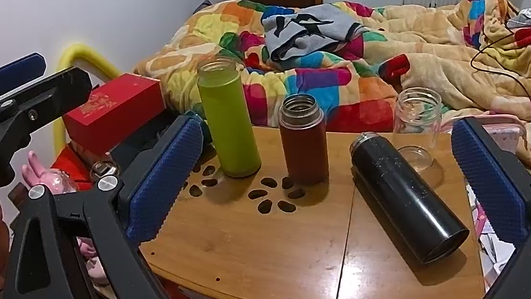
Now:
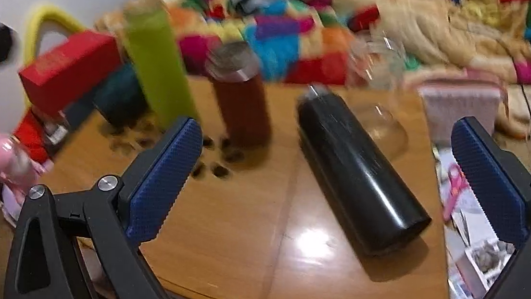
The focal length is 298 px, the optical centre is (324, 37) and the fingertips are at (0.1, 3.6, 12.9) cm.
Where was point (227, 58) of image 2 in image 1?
[296, 109]
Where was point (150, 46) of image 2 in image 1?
[223, 100]
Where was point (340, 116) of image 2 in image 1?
[390, 155]
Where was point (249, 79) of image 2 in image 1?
[312, 126]
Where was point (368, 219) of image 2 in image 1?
[419, 235]
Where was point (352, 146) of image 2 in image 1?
[402, 178]
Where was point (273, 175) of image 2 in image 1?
[334, 207]
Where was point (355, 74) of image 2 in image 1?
[400, 120]
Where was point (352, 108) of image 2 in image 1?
[398, 149]
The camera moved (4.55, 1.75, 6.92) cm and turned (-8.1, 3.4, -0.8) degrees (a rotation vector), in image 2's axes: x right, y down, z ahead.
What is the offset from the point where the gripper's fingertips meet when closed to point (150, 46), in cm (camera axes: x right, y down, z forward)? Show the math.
Same point in image 1: (223, 100)
Lens distortion: too large to triangulate
Estimated depth: about 29.7 cm
Right of the camera: about -19.7 cm
Down from the camera: about 1.1 cm
From the fingertips = (right, down, depth) - fingertips = (-19.7, 1.1, 29.7) - (0.1, 3.6, 12.9) = (-19.8, -2.5, 16.8) cm
Is that point where the fingertips would close? no
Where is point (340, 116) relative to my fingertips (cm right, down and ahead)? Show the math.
Same point in image 1: (390, 155)
Lens distortion: too large to triangulate
Estimated depth: about 31.2 cm
Right of the camera: about 1.8 cm
Down from the camera: about 8.5 cm
From the fingertips = (right, down, depth) - fingertips = (1.8, 8.5, 31.2) - (0.1, 3.6, 12.9) = (1.7, 4.9, 18.3) cm
Is that point where the fingertips would close? no
